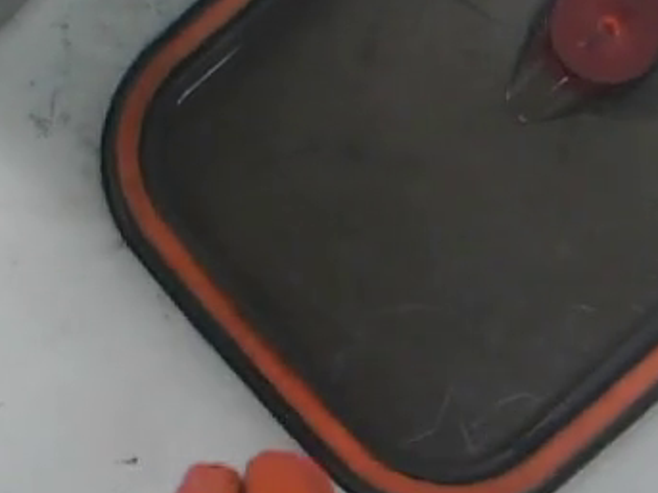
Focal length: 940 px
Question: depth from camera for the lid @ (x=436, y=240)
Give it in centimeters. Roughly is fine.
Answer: I'd say 26 cm.

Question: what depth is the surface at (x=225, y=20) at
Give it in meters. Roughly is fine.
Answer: 0.25 m.

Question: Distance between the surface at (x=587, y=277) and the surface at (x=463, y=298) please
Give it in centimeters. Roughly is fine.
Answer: About 3 cm apart.

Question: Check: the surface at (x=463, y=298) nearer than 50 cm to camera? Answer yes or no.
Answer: Yes

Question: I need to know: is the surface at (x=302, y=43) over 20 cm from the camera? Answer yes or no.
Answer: Yes

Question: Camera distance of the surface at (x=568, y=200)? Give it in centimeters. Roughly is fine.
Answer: Approximately 26 cm.

